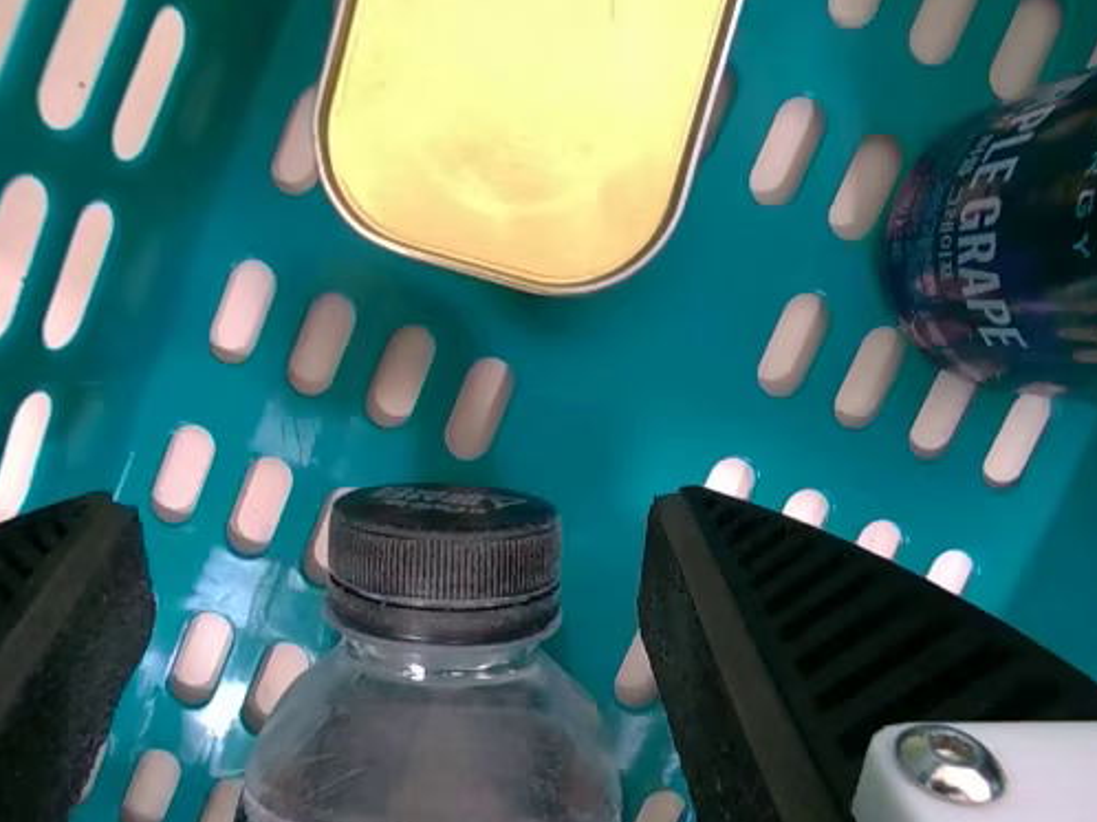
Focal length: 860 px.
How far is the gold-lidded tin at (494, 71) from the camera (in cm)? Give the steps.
True span ~ 5.6 cm
Edges: (335, 34), (706, 121)
Span in the image = sqrt((706 - 335)**2 + (121 - 34)**2) = 381 px
Depth = focal length * true span / span in the image = 860 * 5.6 / 381 = 12.6 cm
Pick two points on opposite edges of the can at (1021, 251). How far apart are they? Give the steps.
True span ~ 4.8 cm
Edges: (1021, 102), (1021, 386)
Span in the image = 386 - 102 = 284 px
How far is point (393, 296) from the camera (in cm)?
18.0
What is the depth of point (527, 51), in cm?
12.4
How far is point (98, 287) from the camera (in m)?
0.150
